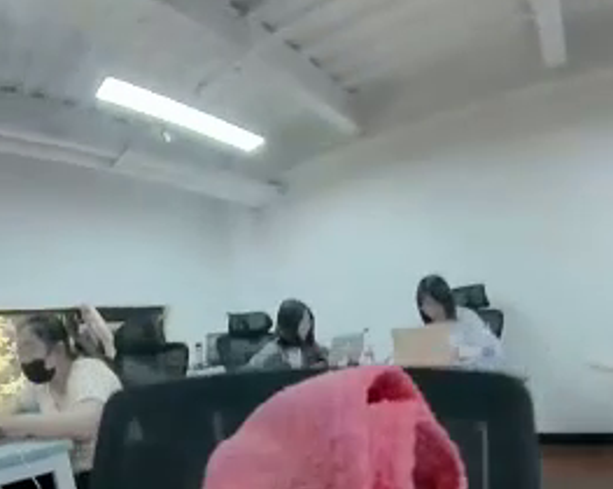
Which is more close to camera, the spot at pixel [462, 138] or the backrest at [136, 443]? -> It's the backrest at [136, 443].
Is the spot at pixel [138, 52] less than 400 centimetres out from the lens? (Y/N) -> Y
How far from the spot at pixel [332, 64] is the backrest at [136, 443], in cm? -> Straight line: 279.5 centimetres.
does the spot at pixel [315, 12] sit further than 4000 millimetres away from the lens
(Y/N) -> N
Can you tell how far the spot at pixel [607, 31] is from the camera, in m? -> 1.775 metres or so.
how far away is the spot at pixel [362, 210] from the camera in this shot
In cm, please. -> That's 297.1 centimetres.
